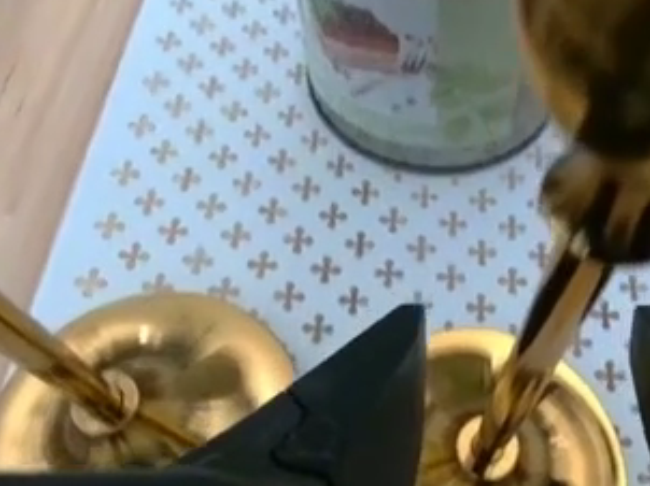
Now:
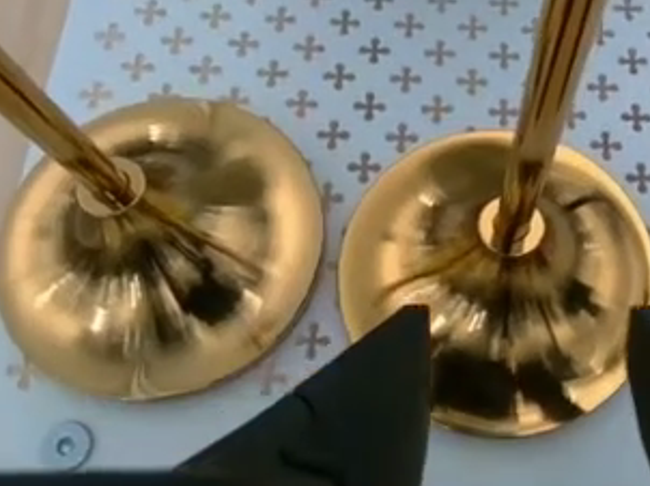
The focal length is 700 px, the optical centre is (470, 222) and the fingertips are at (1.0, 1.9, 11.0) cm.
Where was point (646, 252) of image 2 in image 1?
[613, 449]
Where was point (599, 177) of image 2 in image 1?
[568, 374]
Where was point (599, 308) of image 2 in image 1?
out of view
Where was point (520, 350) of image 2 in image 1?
out of view
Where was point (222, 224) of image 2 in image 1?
[213, 421]
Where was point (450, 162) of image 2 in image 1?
[436, 367]
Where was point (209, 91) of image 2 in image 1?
[201, 281]
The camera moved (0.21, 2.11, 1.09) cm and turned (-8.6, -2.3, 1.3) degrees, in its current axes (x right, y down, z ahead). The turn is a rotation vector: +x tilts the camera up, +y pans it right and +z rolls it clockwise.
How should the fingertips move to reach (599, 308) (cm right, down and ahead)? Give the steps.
Match in image 1: out of view, so can't triangulate
Estimated depth ≈ 13.9 cm
Right of the camera = (x − centre x) × depth ÷ focal length = (599 − 470) × 13.9 ÷ 700 = 2.6 cm
Down from the camera = (y − centre y) × depth ÷ focal length = (308 − 222) × 13.9 ÷ 700 = 1.7 cm
Offset = (right, down, depth) − fingertips = (2.6, 1.7, 13.9) − (1.0, 1.9, 11.0) = (1.6, -0.2, 2.9) cm
Would closing now pinch that exact spot? no
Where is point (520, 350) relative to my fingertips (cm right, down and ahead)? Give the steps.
Match in image 1: out of view, so can't triangulate
Estimated depth ≈ 13.4 cm
Right of the camera = (x − centre x) × depth ÷ focal length = (520 − 470) × 13.4 ÷ 700 = 1.0 cm
Down from the camera = (y − centre y) × depth ÷ focal length = (350 − 222) × 13.4 ÷ 700 = 2.5 cm
Offset = (right, down, depth) − fingertips = (1.0, 2.5, 13.4) − (1.0, 1.9, 11.0) = (0.0, 0.6, 2.4) cm
Would closing now pinch that exact spot? no
